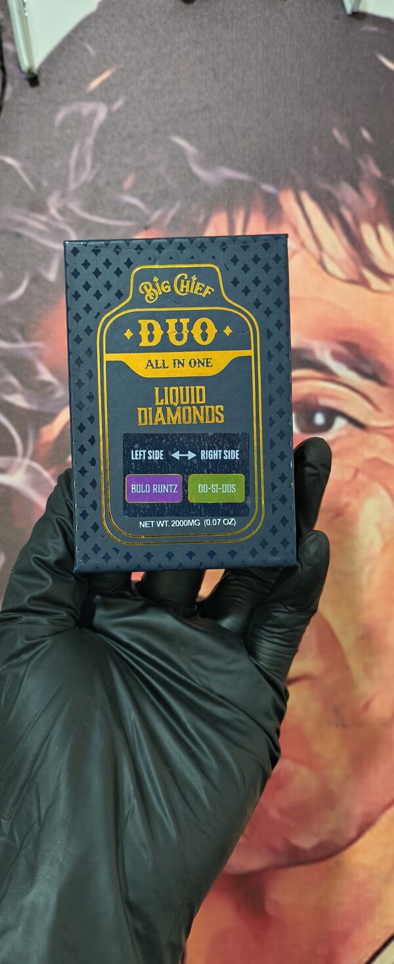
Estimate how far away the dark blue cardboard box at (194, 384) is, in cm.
22.9
